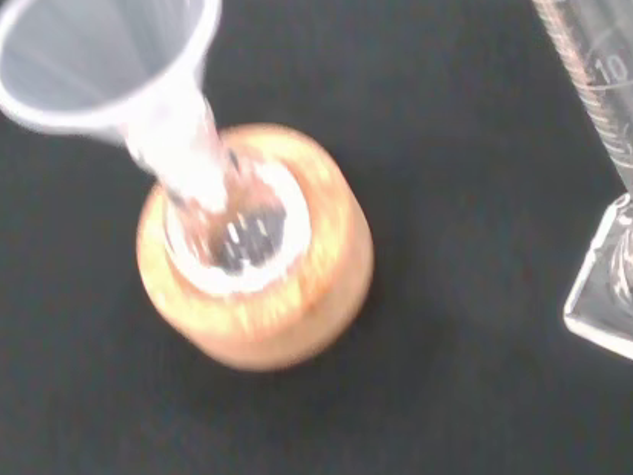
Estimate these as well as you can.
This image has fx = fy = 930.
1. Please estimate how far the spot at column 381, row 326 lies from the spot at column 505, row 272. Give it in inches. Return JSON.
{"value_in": 1.8}
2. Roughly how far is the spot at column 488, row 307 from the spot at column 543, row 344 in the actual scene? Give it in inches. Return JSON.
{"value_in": 0.9}
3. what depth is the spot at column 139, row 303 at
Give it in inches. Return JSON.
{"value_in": 14.1}
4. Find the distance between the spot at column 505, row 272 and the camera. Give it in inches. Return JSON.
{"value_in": 12.6}
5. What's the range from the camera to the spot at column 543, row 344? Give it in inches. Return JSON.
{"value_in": 12.0}
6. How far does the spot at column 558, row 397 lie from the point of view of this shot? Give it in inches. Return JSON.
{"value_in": 11.6}
